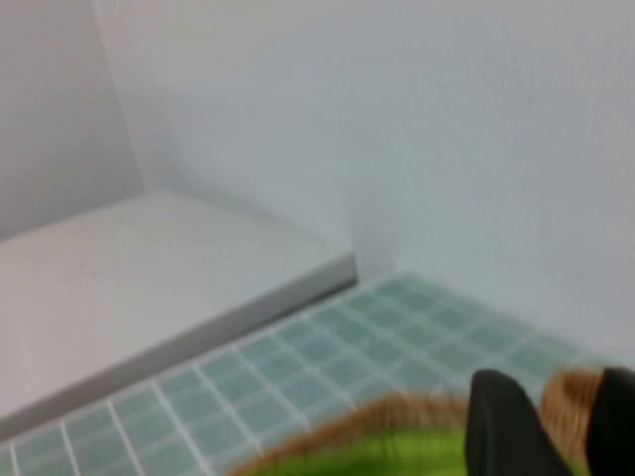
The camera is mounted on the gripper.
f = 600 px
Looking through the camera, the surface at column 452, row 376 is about 18.1 in away.
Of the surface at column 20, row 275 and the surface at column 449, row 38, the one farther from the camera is the surface at column 20, row 275.
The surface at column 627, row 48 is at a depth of 14.6 in.
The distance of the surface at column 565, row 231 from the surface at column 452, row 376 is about 5.4 in.
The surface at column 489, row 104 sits 18.2 in from the camera.
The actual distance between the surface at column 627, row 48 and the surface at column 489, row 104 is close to 4.3 in.
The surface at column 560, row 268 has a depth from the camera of 18.4 in.
